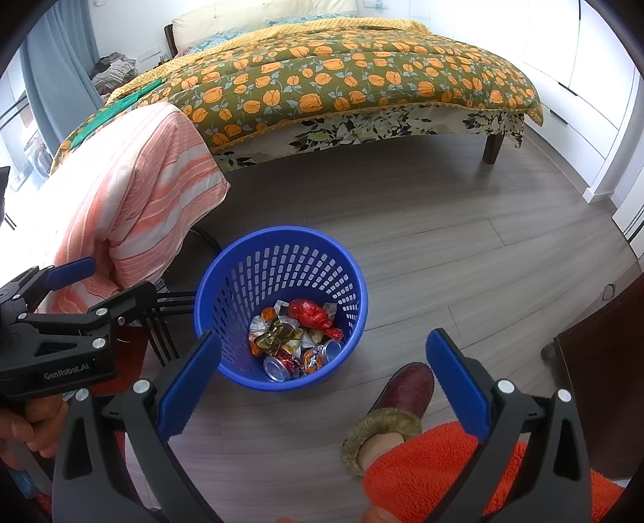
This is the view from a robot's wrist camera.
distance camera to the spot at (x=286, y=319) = 47.5 cm
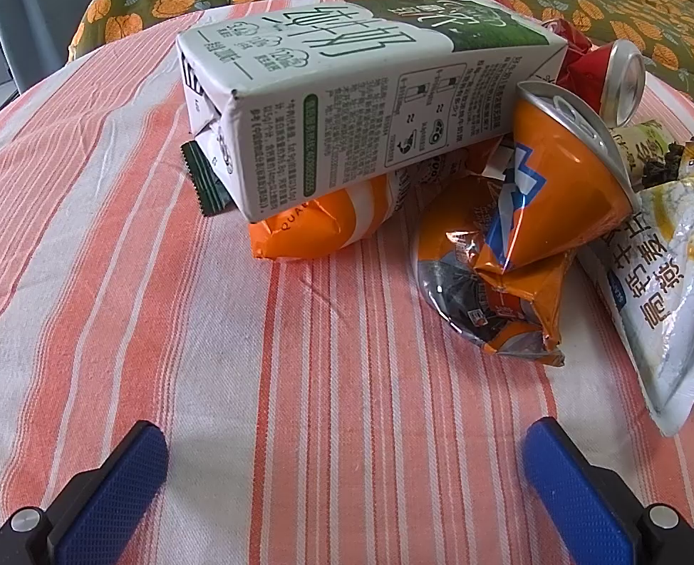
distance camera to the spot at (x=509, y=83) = 12.0 cm
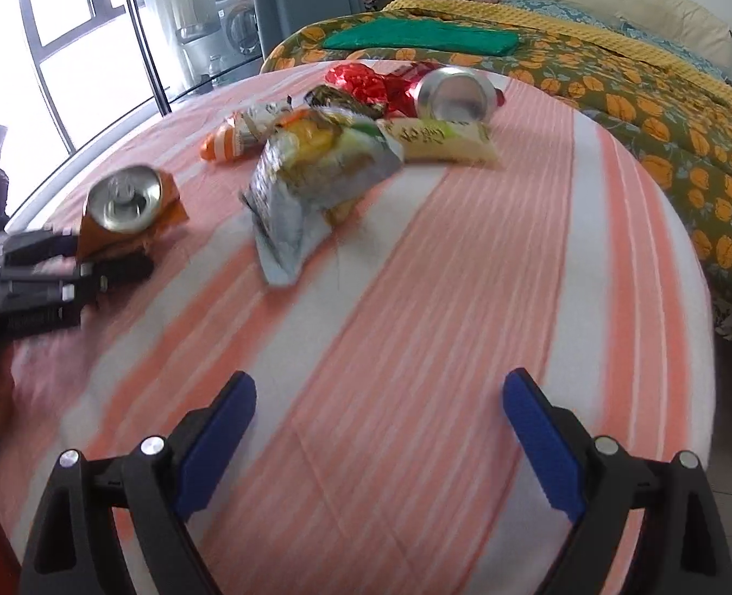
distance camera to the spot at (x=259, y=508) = 9.7 cm
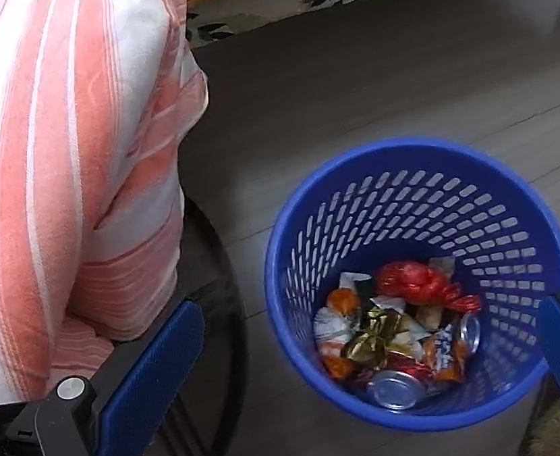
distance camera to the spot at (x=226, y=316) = 57.7 cm
